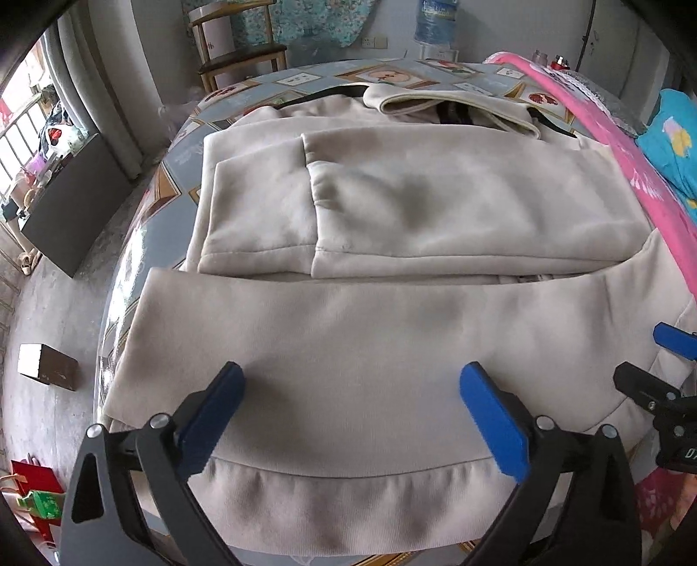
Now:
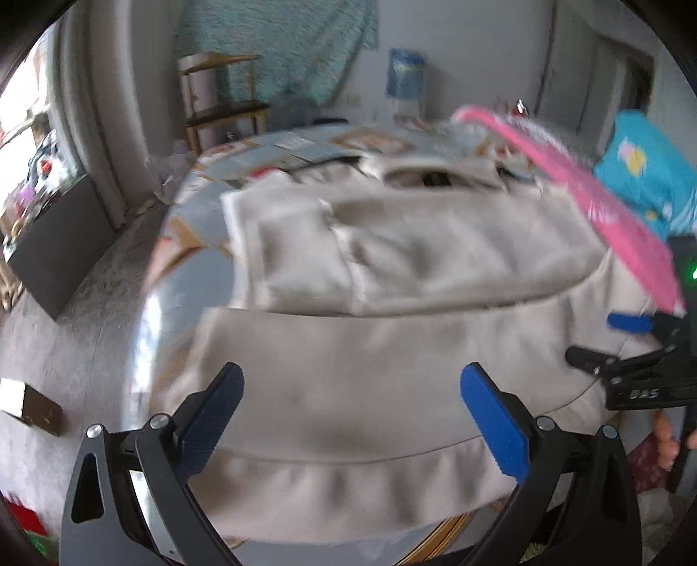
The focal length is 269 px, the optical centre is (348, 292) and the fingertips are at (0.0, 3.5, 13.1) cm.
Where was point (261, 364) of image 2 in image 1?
[191, 337]
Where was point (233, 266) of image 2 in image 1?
[197, 216]
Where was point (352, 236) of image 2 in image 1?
[327, 174]
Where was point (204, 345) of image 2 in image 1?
[137, 312]
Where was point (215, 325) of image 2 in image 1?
[149, 290]
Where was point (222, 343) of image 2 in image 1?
[156, 311]
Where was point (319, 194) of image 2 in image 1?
[303, 128]
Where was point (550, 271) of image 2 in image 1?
[585, 240]
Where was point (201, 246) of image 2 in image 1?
[176, 195]
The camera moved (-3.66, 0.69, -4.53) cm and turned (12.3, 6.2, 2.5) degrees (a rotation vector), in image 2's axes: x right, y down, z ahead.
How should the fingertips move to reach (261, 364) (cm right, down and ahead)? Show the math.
In image 1: (191, 337)
Lens distortion: too large to triangulate
Estimated depth ≈ 14.4 cm
Right of the camera ≈ -5.0 cm
Down from the camera ≈ 4.1 cm
Offset = (right, down, depth) − fingertips = (-5.0, 4.1, 14.4) − (0.0, 3.5, 13.1) = (-5.0, 0.6, 1.3) cm
Between the fingers? maybe
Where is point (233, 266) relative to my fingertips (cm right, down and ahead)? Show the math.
In image 1: (197, 216)
Lens distortion: too large to triangulate
Estimated depth ≈ 21.9 cm
Right of the camera ≈ -10.1 cm
Down from the camera ≈ -2.3 cm
Offset = (right, down, depth) − fingertips = (-10.1, -2.3, 21.9) − (0.0, 3.5, 13.1) = (-10.1, -5.8, 8.8) cm
Between the fingers? no
